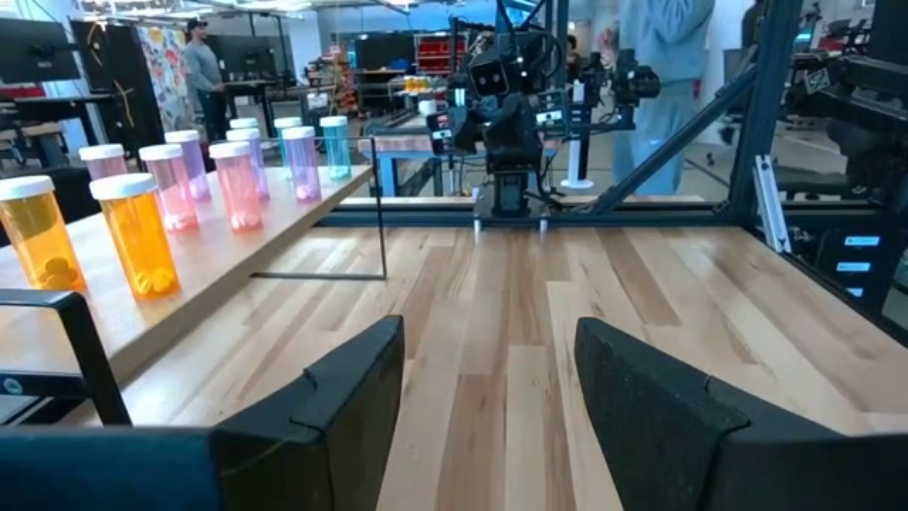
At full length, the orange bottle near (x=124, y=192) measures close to 0.06 meters.
